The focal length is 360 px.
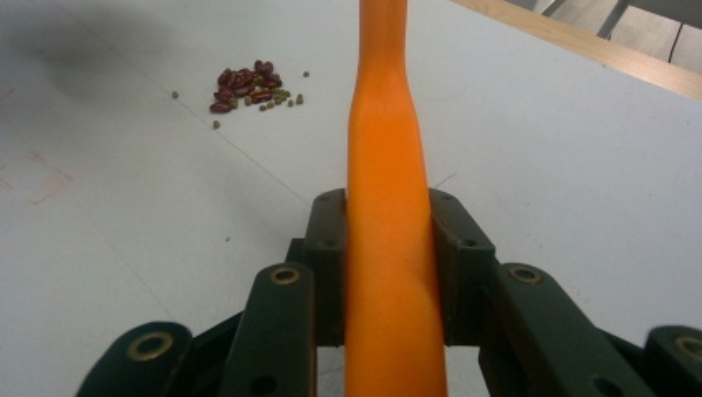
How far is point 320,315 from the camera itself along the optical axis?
3.10 inches

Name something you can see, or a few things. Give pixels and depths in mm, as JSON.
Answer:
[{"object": "handle", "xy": [388, 205], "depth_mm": 93}]

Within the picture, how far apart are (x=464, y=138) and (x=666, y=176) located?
0.456ft

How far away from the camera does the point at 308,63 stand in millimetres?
304

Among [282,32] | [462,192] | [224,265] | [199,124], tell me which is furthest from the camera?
[282,32]

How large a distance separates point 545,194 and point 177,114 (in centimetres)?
25.7

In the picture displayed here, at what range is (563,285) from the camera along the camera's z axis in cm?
19.3

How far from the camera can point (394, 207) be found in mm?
92

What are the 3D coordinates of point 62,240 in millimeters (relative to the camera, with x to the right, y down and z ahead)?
(-155, 23, 192)

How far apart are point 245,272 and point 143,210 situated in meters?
0.074

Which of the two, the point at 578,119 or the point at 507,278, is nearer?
the point at 507,278

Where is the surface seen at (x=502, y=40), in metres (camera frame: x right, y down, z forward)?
(0.147, -0.152, 0.345)

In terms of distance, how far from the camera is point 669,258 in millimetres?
207

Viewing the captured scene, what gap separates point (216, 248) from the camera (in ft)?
0.640

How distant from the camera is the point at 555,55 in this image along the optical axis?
33.5 centimetres

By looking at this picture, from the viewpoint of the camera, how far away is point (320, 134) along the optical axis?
9.97 inches

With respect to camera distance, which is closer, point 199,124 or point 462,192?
point 462,192

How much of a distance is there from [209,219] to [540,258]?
19.0 centimetres
